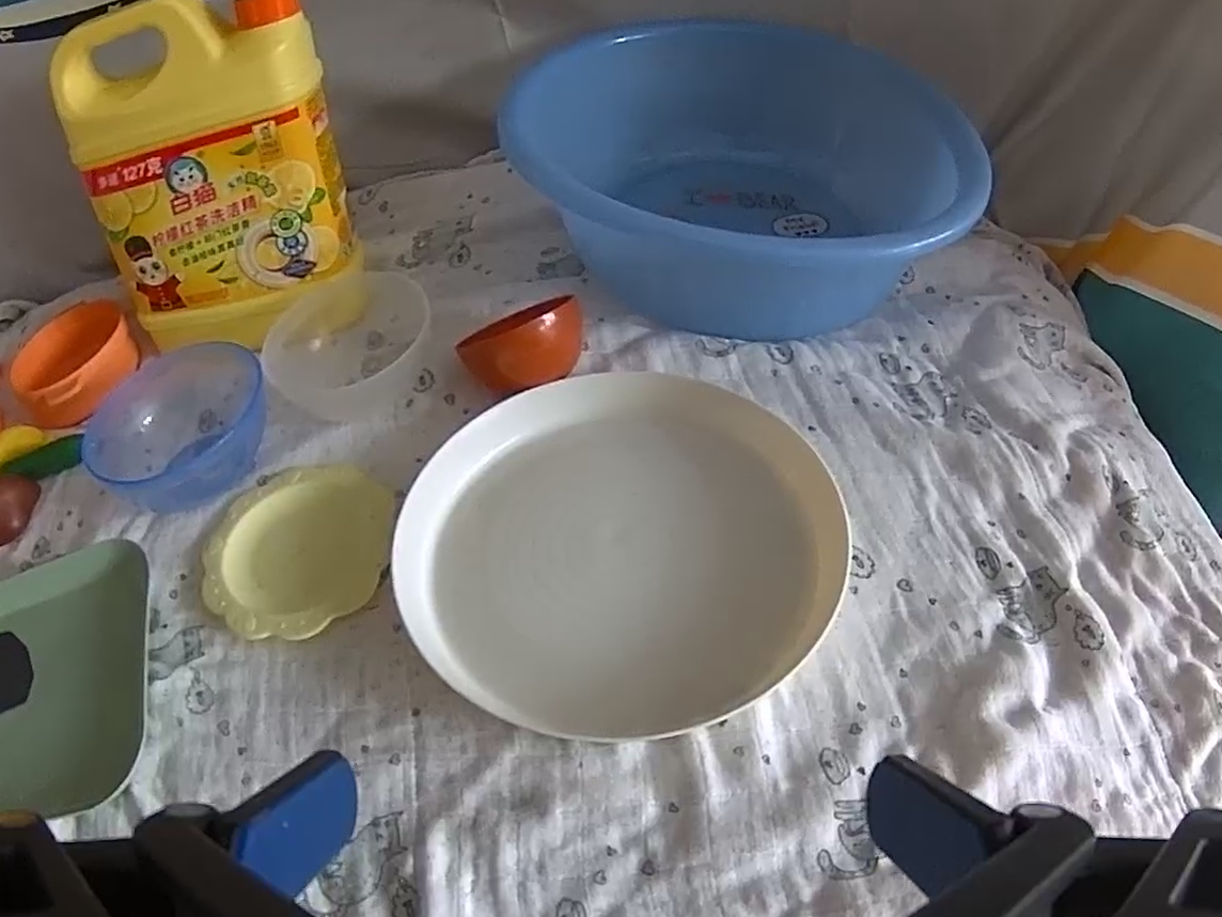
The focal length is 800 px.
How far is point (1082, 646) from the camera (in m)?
0.294
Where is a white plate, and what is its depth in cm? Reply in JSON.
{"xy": [623, 554], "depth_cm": 33.8}
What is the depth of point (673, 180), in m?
0.496
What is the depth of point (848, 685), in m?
0.295
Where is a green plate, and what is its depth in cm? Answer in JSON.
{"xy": [67, 687], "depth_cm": 30.3}
